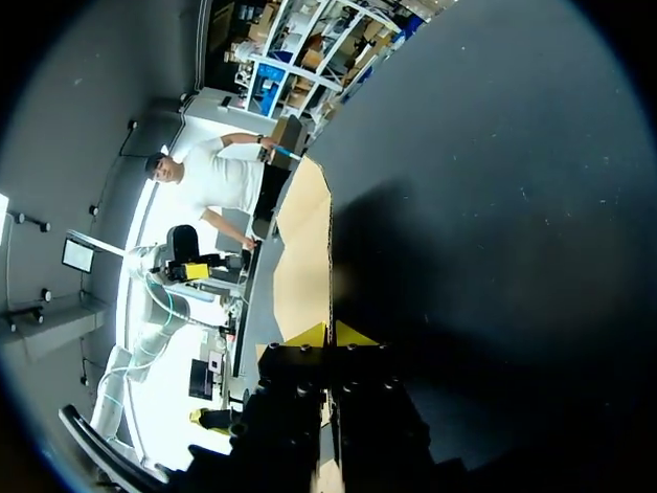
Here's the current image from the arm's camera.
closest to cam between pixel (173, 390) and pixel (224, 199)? Pixel (224, 199)
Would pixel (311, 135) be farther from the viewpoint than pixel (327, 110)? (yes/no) Yes
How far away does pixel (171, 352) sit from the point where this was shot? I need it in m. 2.41 m
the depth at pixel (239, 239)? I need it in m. 1.40 m
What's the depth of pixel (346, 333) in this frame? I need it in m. 0.10 m
